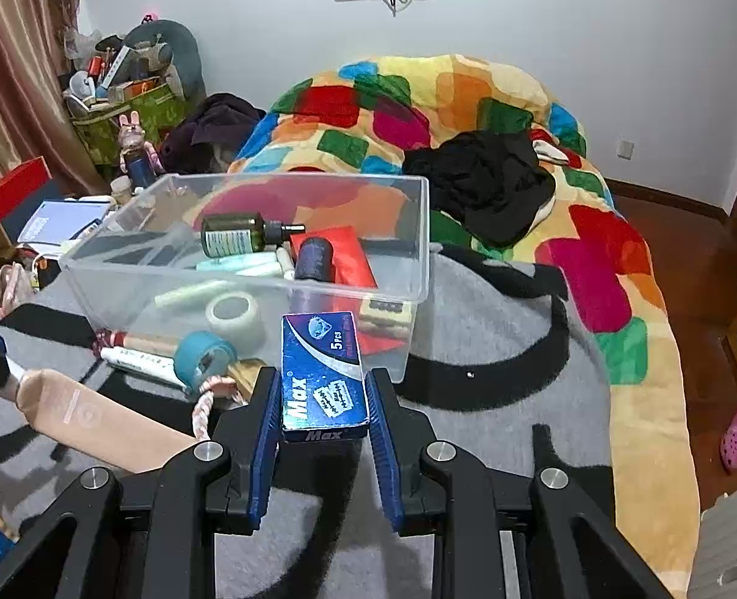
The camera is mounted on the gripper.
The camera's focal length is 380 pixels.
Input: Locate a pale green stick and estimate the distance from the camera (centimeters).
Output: x=193, y=295, 21 cm
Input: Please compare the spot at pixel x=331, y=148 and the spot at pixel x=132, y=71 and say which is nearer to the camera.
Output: the spot at pixel x=331, y=148
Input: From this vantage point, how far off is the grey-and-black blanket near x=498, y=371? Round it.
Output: about 24 cm
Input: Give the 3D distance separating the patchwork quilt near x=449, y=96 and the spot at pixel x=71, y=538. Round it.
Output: about 94 cm
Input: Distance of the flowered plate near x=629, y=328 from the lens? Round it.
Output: not in the image
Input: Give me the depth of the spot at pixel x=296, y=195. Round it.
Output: about 32 cm
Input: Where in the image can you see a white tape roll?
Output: x=235, y=314
